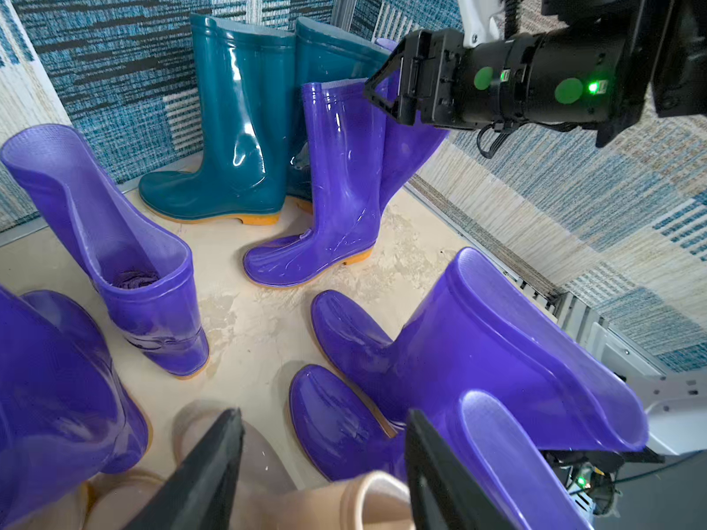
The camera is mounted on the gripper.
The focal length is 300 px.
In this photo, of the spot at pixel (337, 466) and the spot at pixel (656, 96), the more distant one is the spot at pixel (337, 466).
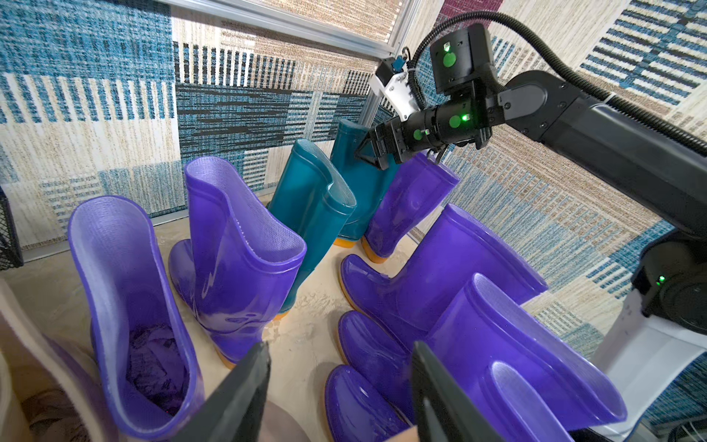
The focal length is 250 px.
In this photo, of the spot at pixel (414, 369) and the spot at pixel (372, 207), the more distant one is the spot at pixel (372, 207).
